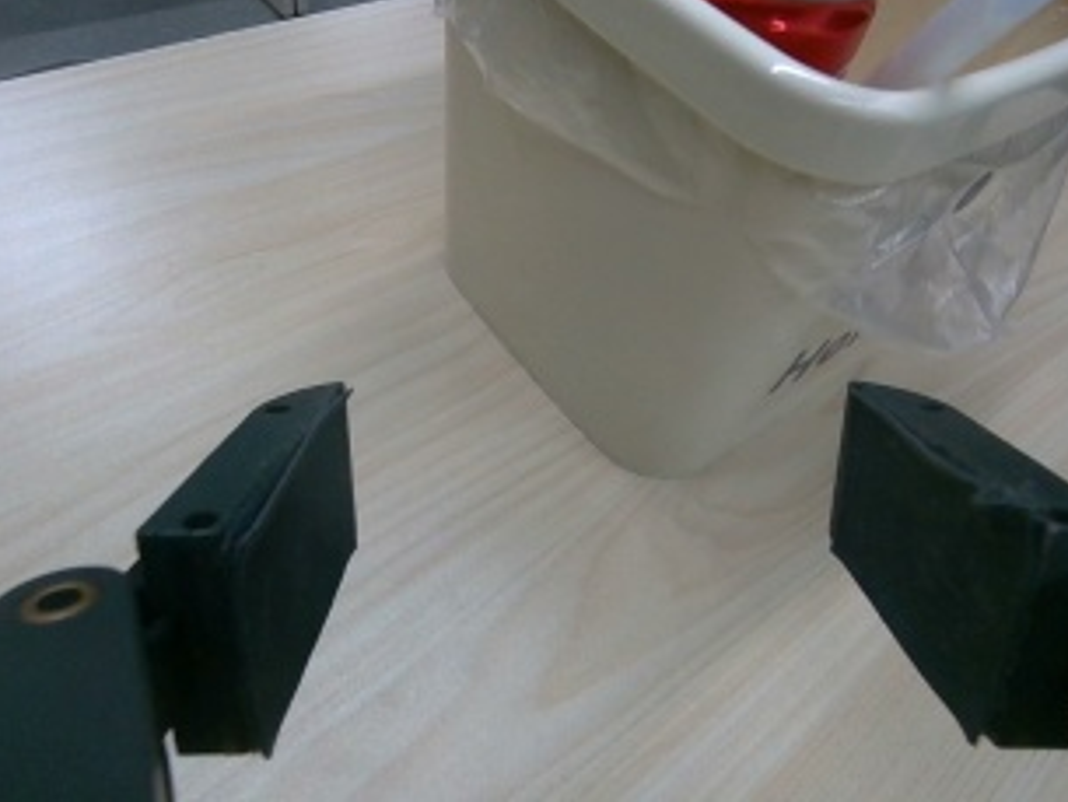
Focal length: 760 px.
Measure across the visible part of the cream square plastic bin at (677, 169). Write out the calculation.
True size ≈ 18.9 cm
Opposite edges: (449, 218), (1045, 218)
Size in pixels = 1045 - 449 = 596 px
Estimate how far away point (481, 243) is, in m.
0.266
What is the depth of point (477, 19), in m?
0.198
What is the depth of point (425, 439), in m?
0.256
